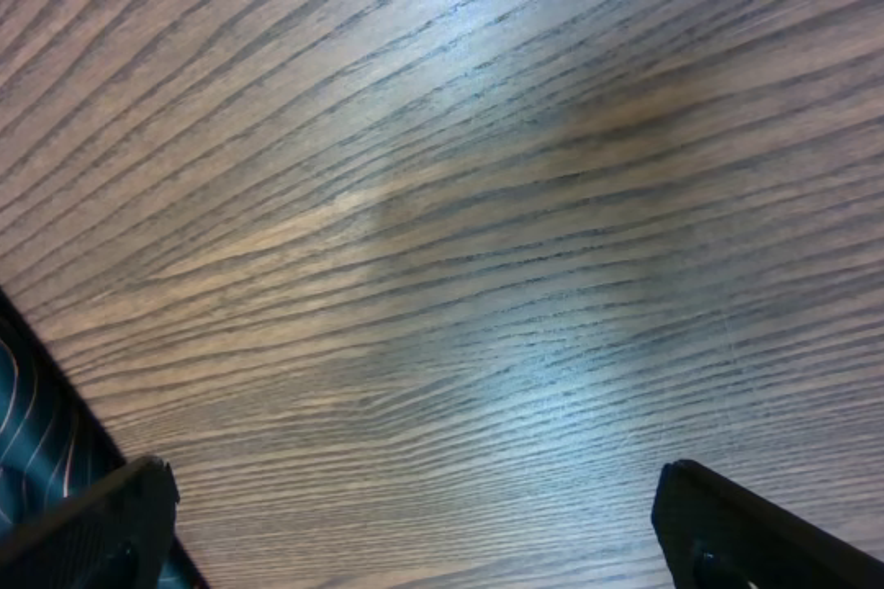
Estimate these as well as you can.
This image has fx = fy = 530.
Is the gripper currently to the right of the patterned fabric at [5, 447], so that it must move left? yes
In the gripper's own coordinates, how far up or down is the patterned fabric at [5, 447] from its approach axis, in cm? down 9 cm
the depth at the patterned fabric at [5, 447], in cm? around 24 cm
